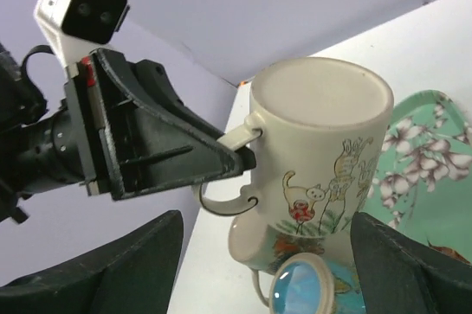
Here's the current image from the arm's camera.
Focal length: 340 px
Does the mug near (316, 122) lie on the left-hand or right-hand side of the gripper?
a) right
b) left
a
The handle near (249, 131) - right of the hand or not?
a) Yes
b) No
b
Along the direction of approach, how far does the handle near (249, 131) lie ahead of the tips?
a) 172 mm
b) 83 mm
b
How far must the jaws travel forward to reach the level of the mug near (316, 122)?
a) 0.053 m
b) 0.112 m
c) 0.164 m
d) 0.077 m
d
